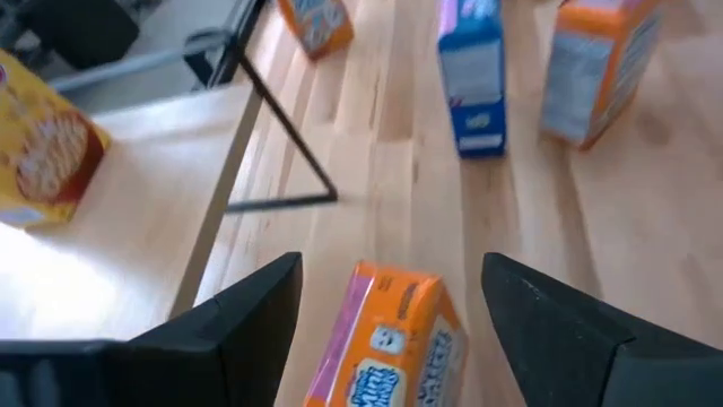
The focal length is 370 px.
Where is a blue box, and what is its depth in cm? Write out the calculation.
Location: (470, 43)
Endpoints: (443, 79), (504, 76)
Size in the image = √((504 − 443)² + (79 − 76)²) = 61 px
Actual size ≈ 4.1 cm
Depth = focal length × actual size ÷ size in the image = 370 × 4.1 ÷ 61 = 24.9 cm
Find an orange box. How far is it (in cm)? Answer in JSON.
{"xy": [318, 17], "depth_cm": 46.1}
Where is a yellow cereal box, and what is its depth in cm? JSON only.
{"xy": [53, 145], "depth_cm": 22.2}
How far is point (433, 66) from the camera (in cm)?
41.7
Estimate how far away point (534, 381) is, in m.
0.080
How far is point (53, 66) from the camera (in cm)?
307.3
